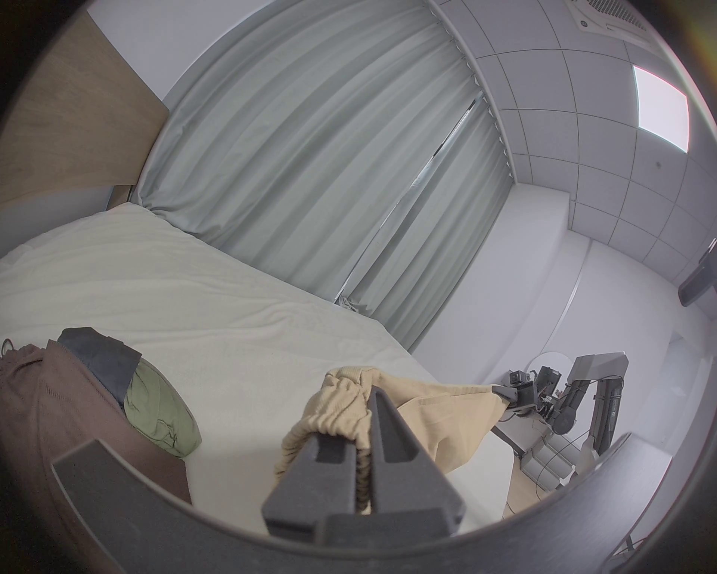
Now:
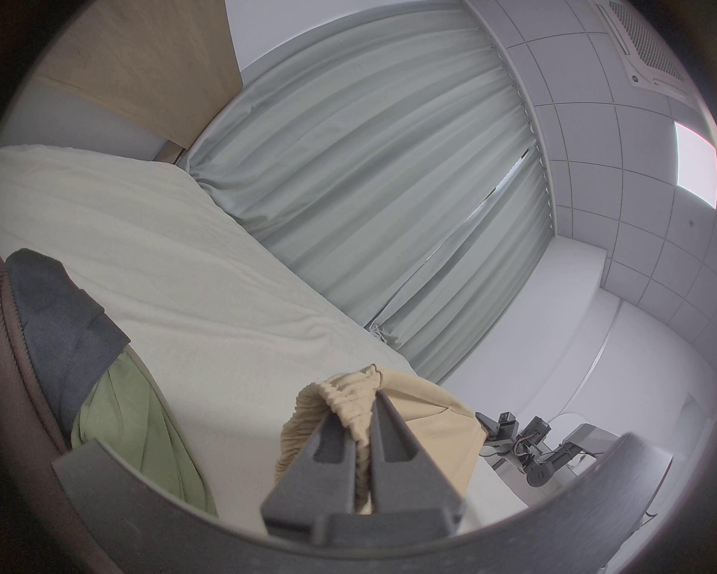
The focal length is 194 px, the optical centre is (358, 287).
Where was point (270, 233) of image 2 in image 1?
[226, 238]
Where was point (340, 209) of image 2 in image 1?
[284, 201]
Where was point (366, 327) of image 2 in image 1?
[336, 302]
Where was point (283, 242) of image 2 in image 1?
[240, 243]
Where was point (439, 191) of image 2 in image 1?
[379, 162]
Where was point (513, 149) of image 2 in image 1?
[457, 104]
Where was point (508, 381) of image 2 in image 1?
[484, 328]
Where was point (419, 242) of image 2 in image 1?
[368, 214]
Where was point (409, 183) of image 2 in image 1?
[347, 161]
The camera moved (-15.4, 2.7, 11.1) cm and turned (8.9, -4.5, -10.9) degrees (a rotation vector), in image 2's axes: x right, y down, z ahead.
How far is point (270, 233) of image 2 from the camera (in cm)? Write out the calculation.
Match in image 1: (226, 238)
Lens distortion: too large to triangulate
Depth by eye ≈ 91.9 cm
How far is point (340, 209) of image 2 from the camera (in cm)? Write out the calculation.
Match in image 1: (284, 201)
Lens distortion: too large to triangulate
Depth by eye ≈ 97.5 cm
